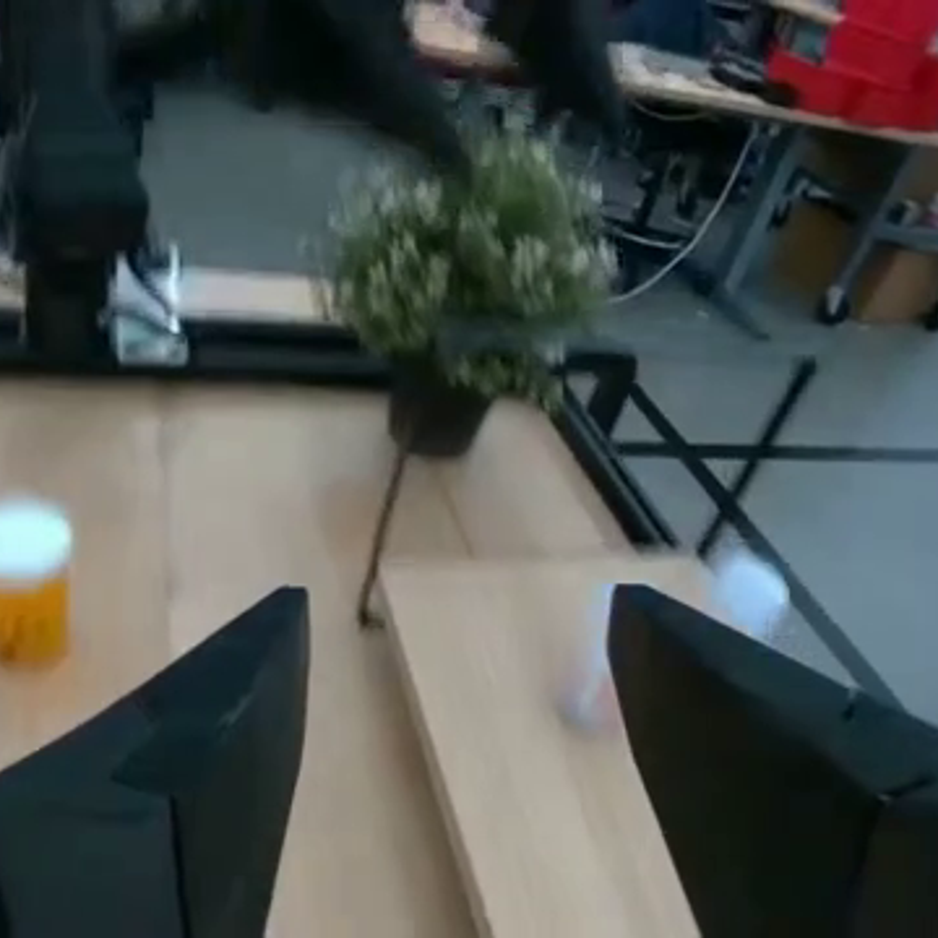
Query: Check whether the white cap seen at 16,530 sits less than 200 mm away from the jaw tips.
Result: no
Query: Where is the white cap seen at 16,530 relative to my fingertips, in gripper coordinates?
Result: left by 173 mm, down by 101 mm, forward by 247 mm
